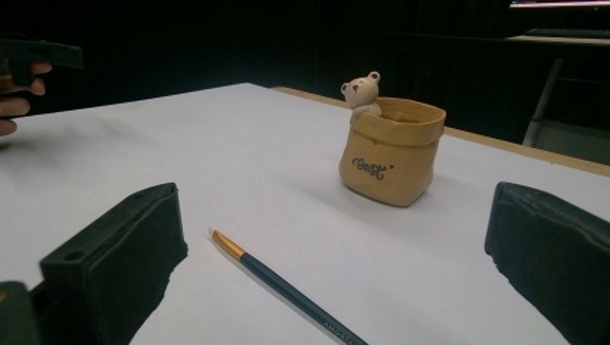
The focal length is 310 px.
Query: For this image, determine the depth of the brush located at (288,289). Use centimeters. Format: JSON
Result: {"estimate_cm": 18.2}
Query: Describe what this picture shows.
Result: A tan pot with a small bear figure on its rim and a paintbrush sit on a white tabletop, with dark gripper jaws on either side and a hand at the left edge.
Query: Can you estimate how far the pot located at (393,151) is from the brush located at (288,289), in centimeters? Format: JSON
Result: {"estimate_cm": 13.5}
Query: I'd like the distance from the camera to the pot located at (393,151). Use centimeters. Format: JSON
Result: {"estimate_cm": 25.0}
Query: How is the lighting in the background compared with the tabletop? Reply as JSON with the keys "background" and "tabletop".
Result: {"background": "dark", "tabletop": "brighter"}
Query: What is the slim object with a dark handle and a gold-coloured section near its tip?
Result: It is a paintbrush.
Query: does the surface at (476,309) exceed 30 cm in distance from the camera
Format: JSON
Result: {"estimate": false}
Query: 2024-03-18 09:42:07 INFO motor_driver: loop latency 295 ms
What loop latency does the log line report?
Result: The log line reports a loop latency of 295 ms.
